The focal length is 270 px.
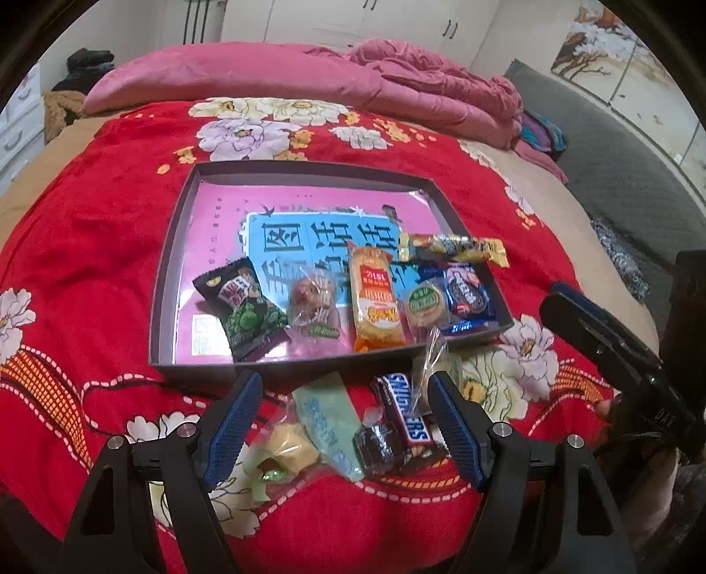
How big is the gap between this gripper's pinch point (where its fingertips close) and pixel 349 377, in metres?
0.066

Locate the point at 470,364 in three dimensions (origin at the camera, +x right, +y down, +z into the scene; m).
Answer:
(0.112, 0.056, 0.228)

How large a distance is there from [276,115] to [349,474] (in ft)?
1.736

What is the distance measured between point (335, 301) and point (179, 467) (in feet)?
0.490

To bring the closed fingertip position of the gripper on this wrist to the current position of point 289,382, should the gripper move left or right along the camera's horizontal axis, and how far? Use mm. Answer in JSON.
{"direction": "left", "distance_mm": 40}

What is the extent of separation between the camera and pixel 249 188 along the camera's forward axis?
10.64 inches

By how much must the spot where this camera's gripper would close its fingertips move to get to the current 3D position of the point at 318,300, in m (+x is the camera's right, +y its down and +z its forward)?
(-0.019, -0.036, 0.049)

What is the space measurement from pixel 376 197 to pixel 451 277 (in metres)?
0.146

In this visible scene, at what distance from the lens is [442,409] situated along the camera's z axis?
0.094 metres

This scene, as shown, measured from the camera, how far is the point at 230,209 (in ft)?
0.816

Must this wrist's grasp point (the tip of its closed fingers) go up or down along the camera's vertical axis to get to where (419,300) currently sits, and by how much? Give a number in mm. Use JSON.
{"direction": "up", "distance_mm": 36}

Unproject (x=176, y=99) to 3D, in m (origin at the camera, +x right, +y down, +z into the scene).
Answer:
(-0.373, -0.445, 0.378)

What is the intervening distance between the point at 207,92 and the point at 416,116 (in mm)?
531

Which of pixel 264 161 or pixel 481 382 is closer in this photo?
pixel 481 382

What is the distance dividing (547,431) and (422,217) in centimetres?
28.7

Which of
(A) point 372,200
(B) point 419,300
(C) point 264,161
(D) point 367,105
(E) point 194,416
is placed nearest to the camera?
(E) point 194,416

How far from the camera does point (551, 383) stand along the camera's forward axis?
230 millimetres

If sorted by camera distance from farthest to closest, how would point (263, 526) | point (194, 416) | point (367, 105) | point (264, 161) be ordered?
1. point (367, 105)
2. point (264, 161)
3. point (194, 416)
4. point (263, 526)

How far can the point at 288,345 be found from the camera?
19.4 cm

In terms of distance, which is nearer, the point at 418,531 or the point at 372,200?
the point at 418,531

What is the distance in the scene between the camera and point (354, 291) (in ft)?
0.662

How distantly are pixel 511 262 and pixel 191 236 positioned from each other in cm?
38.6

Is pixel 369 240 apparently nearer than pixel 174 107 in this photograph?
Yes

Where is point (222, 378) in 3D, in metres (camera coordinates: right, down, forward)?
(-0.080, 0.048, 0.156)

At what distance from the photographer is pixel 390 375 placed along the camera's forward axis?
19.4 cm

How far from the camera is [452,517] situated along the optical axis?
147 millimetres

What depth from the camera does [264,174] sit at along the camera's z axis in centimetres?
27.6
